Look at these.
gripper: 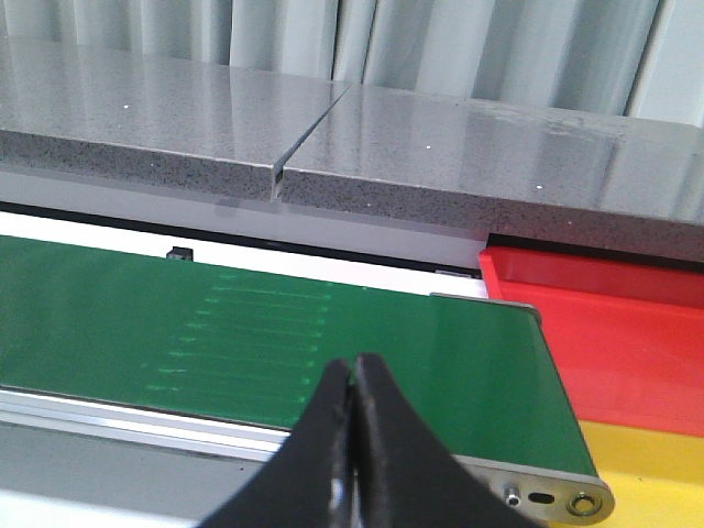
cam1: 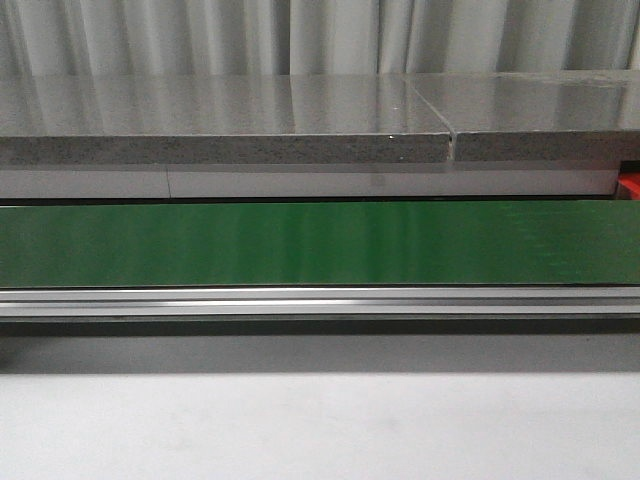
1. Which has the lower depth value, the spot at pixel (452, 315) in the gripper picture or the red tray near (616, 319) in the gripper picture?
The spot at pixel (452, 315) in the gripper picture.
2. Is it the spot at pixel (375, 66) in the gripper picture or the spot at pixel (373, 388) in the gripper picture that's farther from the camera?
The spot at pixel (375, 66) in the gripper picture.
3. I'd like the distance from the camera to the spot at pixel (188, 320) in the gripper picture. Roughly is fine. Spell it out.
Three hundred thirty-one millimetres.
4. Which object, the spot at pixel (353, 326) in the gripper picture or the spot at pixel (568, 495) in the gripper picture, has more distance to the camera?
The spot at pixel (353, 326) in the gripper picture.
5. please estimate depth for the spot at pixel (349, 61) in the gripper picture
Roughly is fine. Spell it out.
One thousand one hundred thirty-two millimetres.
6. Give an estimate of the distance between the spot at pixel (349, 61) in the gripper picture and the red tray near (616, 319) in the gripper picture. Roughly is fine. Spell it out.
Eight hundred six millimetres.
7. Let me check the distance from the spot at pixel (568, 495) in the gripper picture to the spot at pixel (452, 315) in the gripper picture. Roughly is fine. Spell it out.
One hundred thirty-eight millimetres.
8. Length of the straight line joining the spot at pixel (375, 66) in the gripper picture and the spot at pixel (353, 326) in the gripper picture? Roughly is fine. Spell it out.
Eight hundred ninety-seven millimetres.
